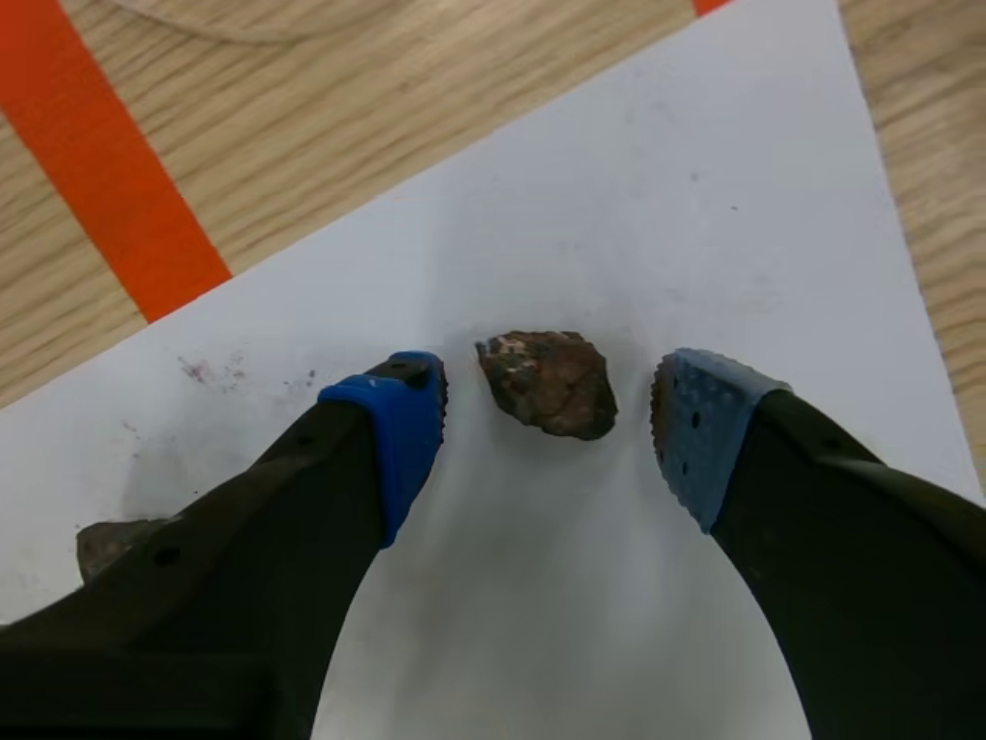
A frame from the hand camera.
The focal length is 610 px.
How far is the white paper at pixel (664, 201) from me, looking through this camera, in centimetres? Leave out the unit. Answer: 11.4
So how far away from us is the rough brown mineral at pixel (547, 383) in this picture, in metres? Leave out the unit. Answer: 0.103
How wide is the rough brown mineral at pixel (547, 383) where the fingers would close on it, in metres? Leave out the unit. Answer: 0.022
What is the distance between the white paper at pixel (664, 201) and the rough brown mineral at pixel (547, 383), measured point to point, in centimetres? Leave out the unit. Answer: 4.3
